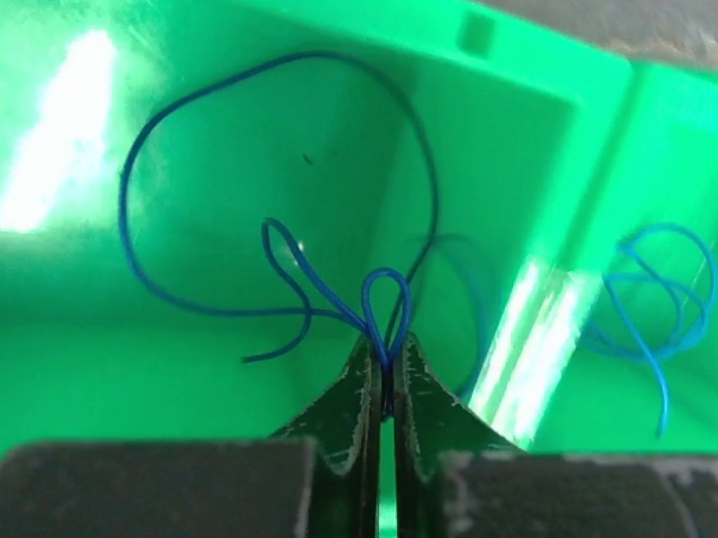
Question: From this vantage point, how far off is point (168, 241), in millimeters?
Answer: Roughly 169 millimeters from the viewpoint.

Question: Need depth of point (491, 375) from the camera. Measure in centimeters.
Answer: 13.1 centimeters, roughly.

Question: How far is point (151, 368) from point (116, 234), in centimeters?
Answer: The distance is about 4.1 centimeters.

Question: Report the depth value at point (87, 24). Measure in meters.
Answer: Point (87, 24) sits about 0.139 meters away.

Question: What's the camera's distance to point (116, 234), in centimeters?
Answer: About 16.4 centimeters from the camera.

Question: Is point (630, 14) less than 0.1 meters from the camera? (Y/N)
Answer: N.

